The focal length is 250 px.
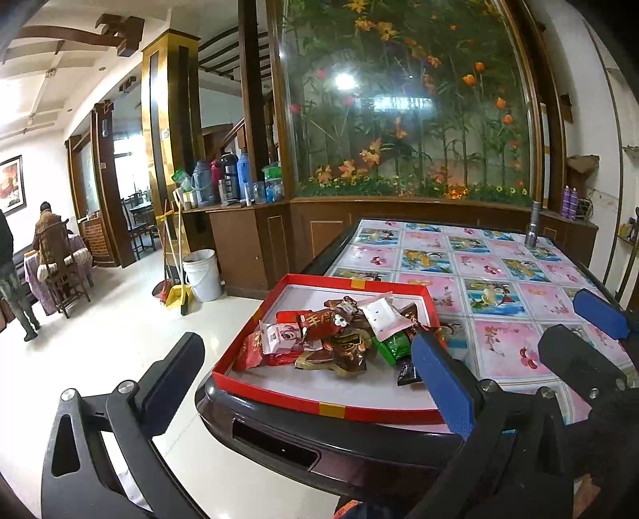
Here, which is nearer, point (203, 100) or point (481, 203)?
point (481, 203)

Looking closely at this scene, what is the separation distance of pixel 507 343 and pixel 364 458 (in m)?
0.273

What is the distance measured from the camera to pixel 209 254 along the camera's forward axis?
1998 mm

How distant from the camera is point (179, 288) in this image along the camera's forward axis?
6.366 ft

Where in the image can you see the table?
(519, 288)

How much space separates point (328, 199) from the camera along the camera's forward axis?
5.111ft

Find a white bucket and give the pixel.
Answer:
[202, 274]

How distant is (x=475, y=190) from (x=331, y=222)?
1.026 meters

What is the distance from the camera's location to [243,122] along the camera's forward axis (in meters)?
1.684

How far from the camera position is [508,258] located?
512mm

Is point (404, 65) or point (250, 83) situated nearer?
point (404, 65)

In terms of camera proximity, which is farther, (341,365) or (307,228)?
(307,228)

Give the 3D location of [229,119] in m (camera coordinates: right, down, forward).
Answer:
(-1.661, -3.032, 4.428)

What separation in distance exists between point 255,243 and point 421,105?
1.468m

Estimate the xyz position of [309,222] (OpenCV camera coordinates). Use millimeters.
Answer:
(17, -267, 1671)

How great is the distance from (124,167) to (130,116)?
1.027m

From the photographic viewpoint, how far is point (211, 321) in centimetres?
167.7

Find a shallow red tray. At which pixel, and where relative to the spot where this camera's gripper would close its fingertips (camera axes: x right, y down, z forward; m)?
(276, 393), offset (-0.030, 0.096, 0.088)

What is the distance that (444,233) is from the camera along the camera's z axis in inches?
28.54

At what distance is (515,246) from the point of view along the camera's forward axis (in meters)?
0.585
